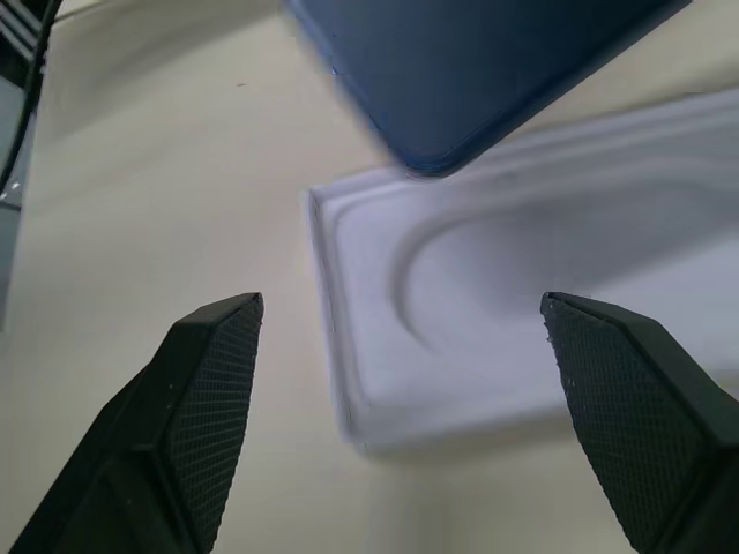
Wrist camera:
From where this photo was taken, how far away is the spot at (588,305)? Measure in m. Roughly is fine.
0.09 m.
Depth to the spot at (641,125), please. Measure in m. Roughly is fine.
0.17 m.
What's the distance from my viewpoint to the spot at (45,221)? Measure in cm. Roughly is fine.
22 cm.
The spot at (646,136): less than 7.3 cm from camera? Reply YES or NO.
NO.
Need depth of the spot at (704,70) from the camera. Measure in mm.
177 mm.
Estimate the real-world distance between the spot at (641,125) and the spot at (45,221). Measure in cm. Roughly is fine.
27 cm.
